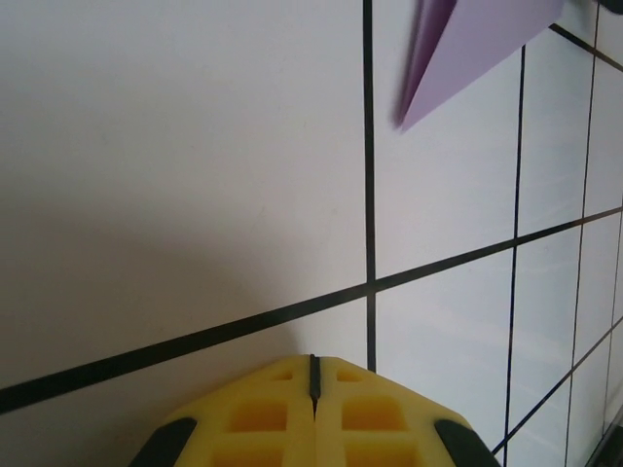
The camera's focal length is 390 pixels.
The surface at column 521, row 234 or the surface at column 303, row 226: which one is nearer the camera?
the surface at column 303, row 226
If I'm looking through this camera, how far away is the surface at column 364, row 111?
10.5 cm
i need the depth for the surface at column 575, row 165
22.2 cm
